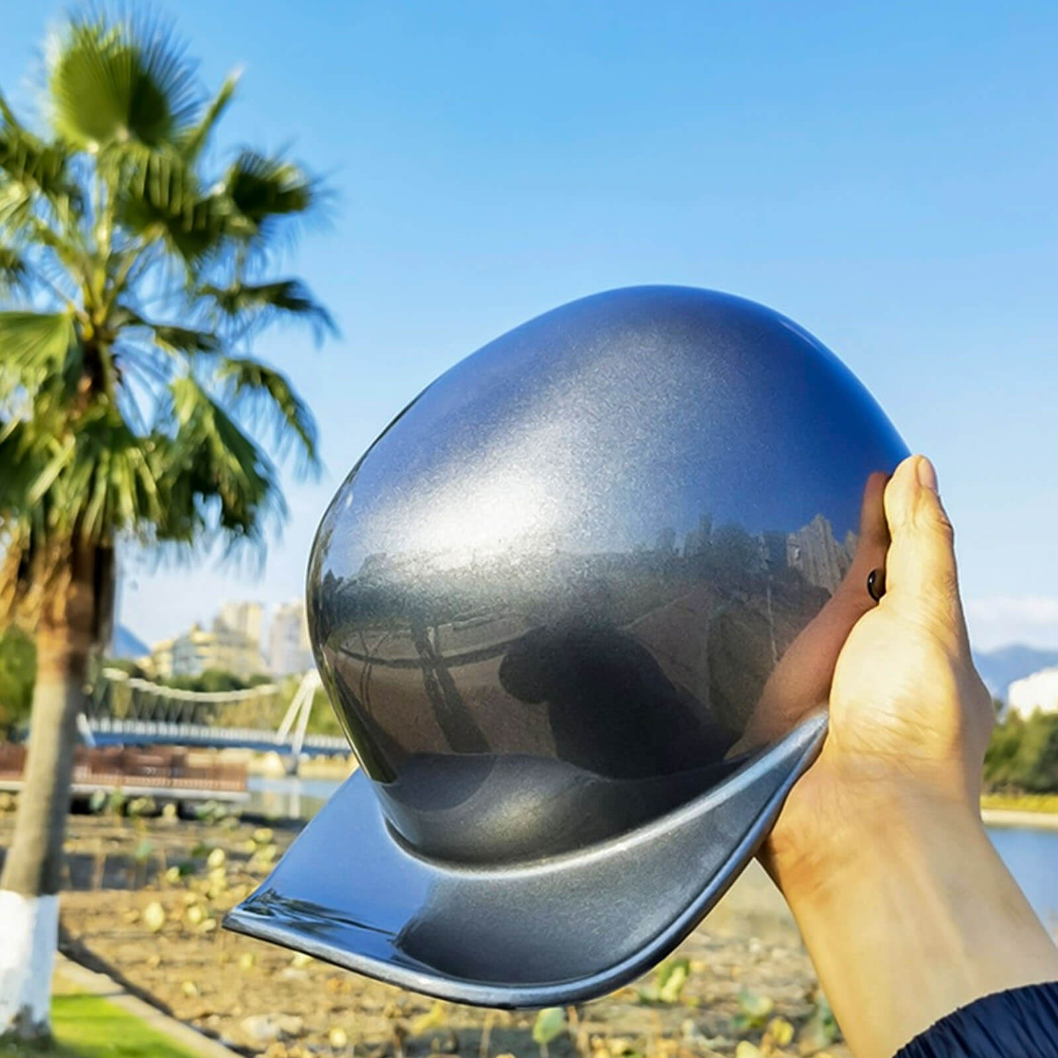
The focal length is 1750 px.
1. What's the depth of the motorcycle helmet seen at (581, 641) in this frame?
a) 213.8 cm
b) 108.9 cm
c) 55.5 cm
c
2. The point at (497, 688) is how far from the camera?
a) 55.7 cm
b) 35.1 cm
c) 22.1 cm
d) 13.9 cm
a
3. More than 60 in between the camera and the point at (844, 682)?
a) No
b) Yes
a
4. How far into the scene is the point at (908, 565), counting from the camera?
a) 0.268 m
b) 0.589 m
b
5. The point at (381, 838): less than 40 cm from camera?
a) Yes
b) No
b
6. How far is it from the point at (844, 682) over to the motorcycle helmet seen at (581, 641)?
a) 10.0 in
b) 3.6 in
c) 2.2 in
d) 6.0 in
b
